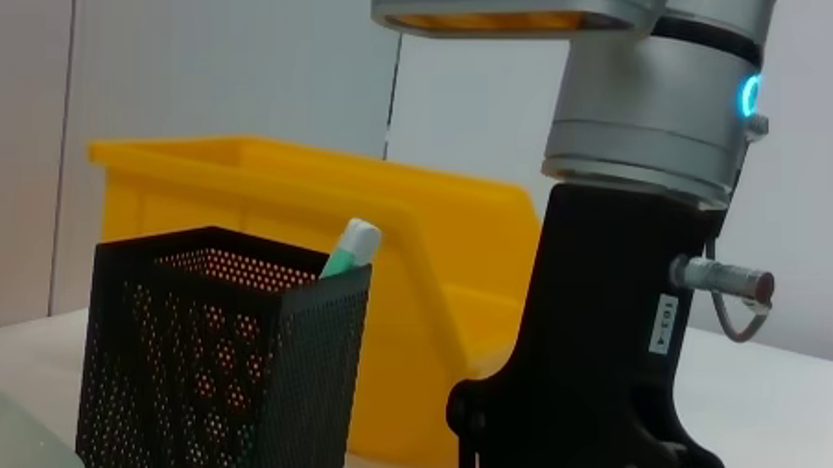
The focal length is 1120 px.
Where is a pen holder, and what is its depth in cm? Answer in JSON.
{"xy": [223, 351], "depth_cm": 35.6}
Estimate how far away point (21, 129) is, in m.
0.63
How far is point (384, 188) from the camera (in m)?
0.62
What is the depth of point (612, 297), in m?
0.32
